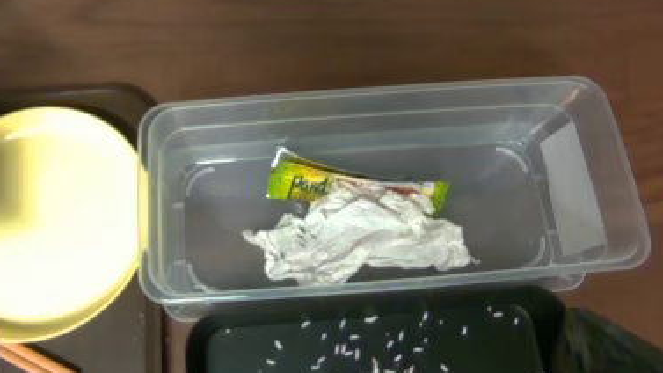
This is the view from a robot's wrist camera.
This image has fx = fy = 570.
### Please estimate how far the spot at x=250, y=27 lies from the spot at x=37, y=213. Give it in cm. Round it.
25 cm.

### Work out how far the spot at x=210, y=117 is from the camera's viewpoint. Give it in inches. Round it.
15 in.

